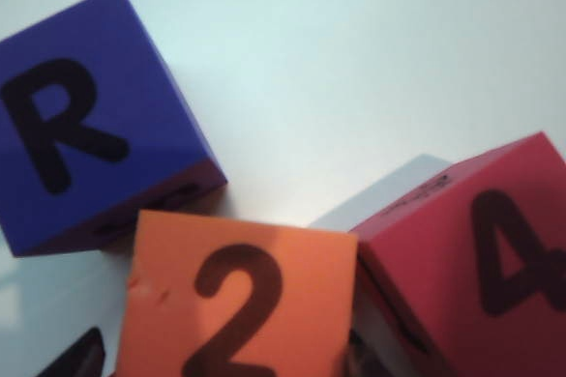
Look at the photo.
Query: If the photo were rotated 90 degrees clockwise, which would be further left: the purple block at pixel column 83, row 135 or the red cube at pixel column 463, row 256?
Result: The red cube
Query: Copying the photo's arrangement of the orange block at pixel column 238, row 313 and the purple block at pixel column 83, row 135 onto a shelf, which side would the purple block at pixel column 83, row 135 occupy, left or right?
Result: Left
Query: If the image were wrongly displayed as its mirror image, which way would one look from the orange block at pixel column 238, row 313 to find the red cube at pixel column 463, row 256, right or left?
Result: Left
Query: When listing objects in order starting from the image's left edge, does the red cube at pixel column 463, row 256 come before or after the gripper?
Result: After
